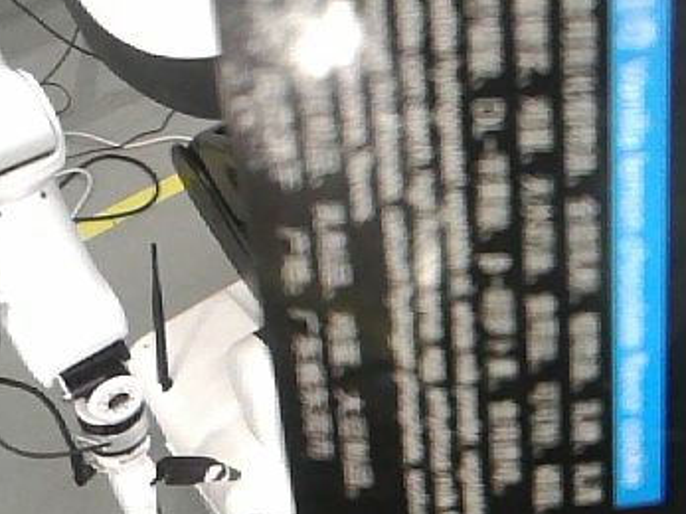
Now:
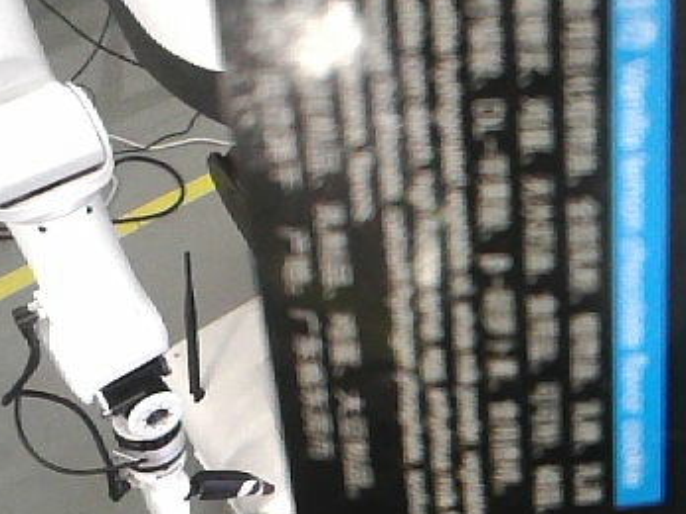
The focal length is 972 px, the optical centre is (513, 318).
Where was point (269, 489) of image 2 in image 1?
[235, 475]
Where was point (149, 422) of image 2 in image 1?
[110, 405]
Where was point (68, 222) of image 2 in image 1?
[22, 206]
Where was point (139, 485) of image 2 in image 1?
[104, 469]
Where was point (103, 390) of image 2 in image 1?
[63, 374]
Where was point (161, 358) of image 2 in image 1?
[120, 344]
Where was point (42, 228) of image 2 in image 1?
out of view
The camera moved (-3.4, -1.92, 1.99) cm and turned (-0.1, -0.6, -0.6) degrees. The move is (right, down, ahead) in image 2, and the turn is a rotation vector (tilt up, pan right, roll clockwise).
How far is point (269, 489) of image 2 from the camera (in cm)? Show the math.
In image 1: (235, 475)
Lens distortion: small
Without the rotation = (235, 475) rotated by (0.1, 0.6, 0.6) degrees = (244, 470)
Parallax in x = 244 - 269 = -25 px
Pixels from centre = 244 - 513 = -269 px
Depth = (focal length * move right - pixels from centre * move ahead) / parallax = (972 * (-3.4) - (-269) * 1.99) / (-25) = (-3304.8 - (-535.31)) / (-25) = -2769.49 / (-25) = 110.8 cm
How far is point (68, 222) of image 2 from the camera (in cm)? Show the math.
In image 1: (22, 206)
Lens distortion: small
Without the rotation = (22, 206) rotated by (0.1, 0.6, 0.6) degrees = (36, 200)
Parallax in x = 36 - 68 = -32 px
Pixels from centre = 36 - 513 = -477 px
Depth = (focal length * move right - pixels from centre * move ahead) / parallax = (972 * (-3.4) - (-477) * 1.99) / (-32) = (-3304.8 - (-949.23)) / (-32) = -2355.57 / (-32) = 73.6 cm
